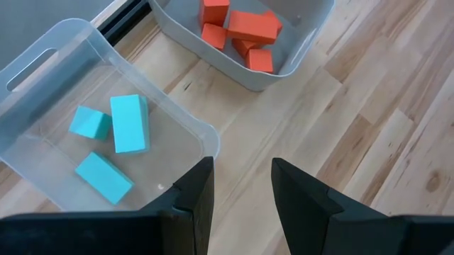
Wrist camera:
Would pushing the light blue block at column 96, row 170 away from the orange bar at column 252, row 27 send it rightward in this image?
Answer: no
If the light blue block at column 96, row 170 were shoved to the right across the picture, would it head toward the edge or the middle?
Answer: the middle
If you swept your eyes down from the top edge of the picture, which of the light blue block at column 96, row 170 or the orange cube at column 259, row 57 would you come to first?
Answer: the orange cube
